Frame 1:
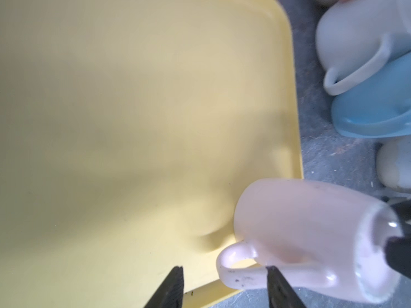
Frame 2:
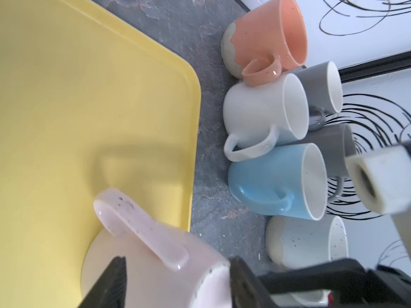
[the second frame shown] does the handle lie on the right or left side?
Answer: left
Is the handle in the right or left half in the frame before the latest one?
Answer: right
